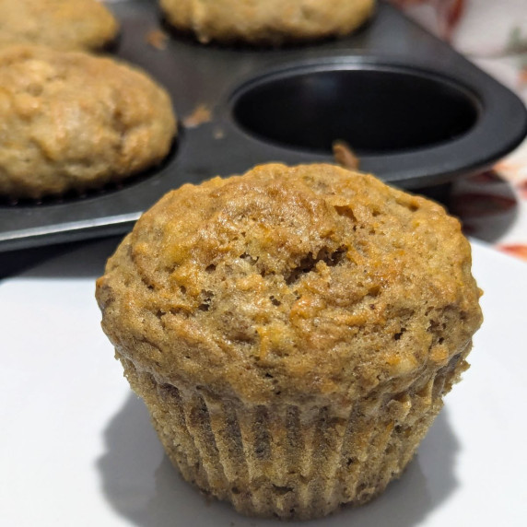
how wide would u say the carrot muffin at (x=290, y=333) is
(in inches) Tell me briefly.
About 2.8 inches across.
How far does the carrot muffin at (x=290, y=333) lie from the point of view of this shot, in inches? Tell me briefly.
7.5 inches from the camera.
